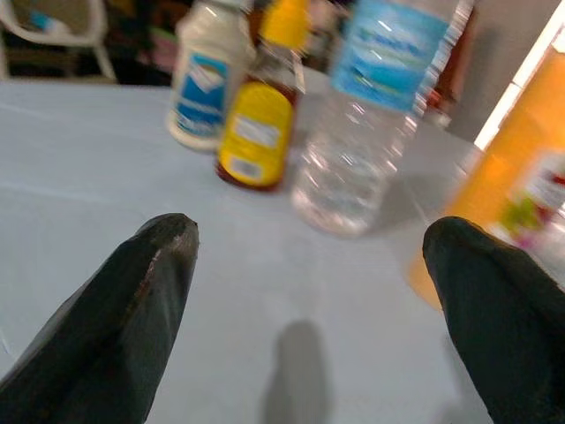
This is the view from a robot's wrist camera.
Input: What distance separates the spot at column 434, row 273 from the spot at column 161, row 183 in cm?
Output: 21.1 centimeters
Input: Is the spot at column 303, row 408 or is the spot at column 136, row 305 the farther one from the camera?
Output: The spot at column 303, row 408
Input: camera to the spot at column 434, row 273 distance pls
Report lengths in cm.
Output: 9.6 centimeters
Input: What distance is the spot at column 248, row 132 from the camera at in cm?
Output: 26.1 centimeters
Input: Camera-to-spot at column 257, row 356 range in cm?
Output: 15.9 centimeters
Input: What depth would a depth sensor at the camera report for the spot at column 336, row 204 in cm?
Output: 25.2 centimeters
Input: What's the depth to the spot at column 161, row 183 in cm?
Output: 25.9 centimeters
